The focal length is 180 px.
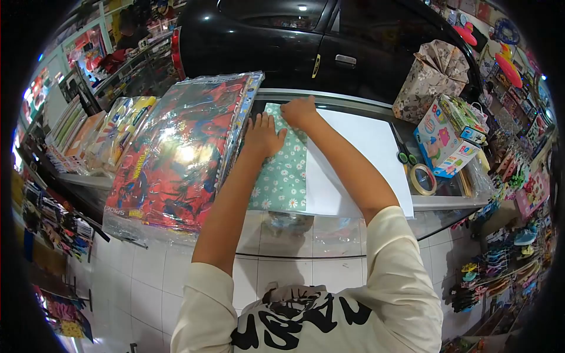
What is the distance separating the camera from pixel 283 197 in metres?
0.317

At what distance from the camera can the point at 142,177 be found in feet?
1.009

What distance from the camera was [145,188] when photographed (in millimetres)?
297

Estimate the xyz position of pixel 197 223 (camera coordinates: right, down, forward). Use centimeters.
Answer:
(-15.2, 7.0, 27.5)

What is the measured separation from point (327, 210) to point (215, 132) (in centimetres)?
29.0

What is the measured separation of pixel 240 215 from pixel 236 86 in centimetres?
39.9

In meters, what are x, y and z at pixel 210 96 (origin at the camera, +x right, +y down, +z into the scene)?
(-0.226, -0.252, 0.453)

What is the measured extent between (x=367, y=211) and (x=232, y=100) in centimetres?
41.4

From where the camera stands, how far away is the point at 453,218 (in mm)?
525

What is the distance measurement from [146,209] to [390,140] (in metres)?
0.617

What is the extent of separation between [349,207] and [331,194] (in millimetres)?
46

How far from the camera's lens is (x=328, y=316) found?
199 mm

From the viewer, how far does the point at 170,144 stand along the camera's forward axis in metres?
0.355

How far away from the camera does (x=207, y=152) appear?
1.132 ft

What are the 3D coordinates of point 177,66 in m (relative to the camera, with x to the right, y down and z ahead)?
(-0.682, -0.720, 0.792)

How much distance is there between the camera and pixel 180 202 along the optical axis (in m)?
0.290

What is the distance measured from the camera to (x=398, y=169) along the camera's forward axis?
0.398 m

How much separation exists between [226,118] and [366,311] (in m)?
0.472
